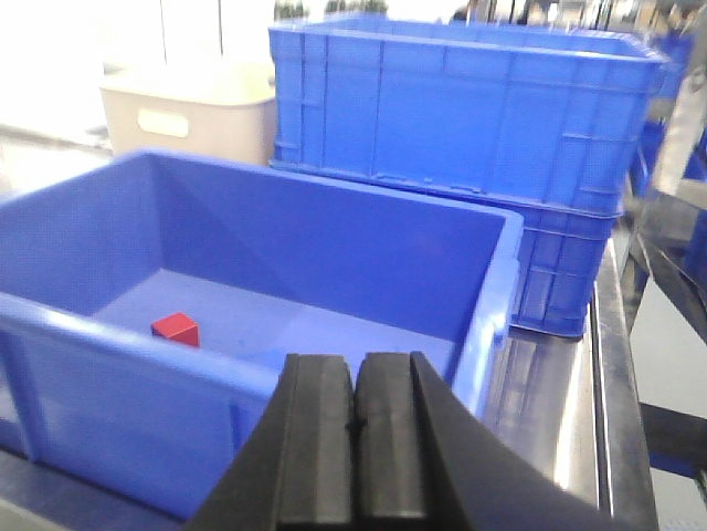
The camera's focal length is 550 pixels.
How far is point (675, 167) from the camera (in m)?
0.813
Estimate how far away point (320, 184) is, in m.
0.623
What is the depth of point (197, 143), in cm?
70.8
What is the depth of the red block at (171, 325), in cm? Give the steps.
Physical size ~ 4.5 cm
Opposite edges: (156, 321), (197, 332)
Apparent size = sqrt((197 - 156)**2 + (332 - 321)**2) = 42 px
Distance from the camera = focal length * physical size / apparent size = 550 * 4.5 / 42 = 58.9 cm
